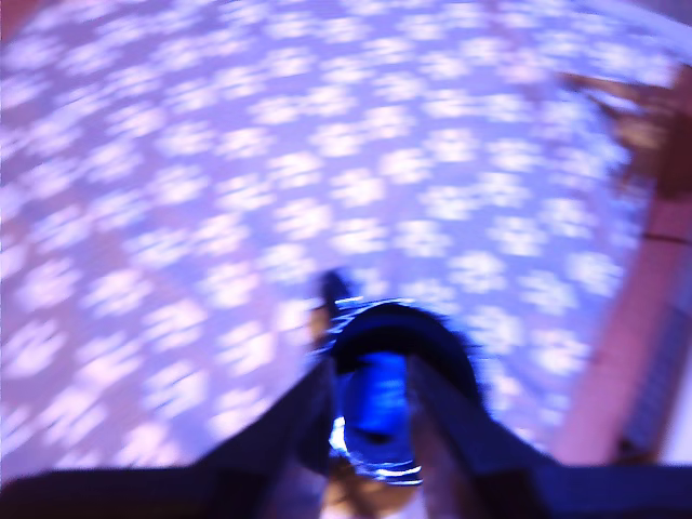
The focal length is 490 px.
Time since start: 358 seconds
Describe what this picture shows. A dark gripper is at a shiny, round, dark object with a blue middle, above a blurry patterned cloth-like surface.
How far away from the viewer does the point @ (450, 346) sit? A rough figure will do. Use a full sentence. The photo places the point @ (450, 346) at a depth of 0.24 m.
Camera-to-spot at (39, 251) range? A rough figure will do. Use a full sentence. The spot at (39, 251) is at a depth of 0.33 m.
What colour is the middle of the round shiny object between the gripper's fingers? The middle of the round object is bright blue.
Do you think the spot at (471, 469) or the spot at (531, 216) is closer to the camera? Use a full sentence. When the spot at (471, 469) and the spot at (531, 216) are compared by distance to the camera, the closer is the spot at (471, 469).
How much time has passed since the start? 358 seconds have passed since the start.
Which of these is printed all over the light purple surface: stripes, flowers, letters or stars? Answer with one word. Flowers
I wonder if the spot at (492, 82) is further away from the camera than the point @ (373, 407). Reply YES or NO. YES
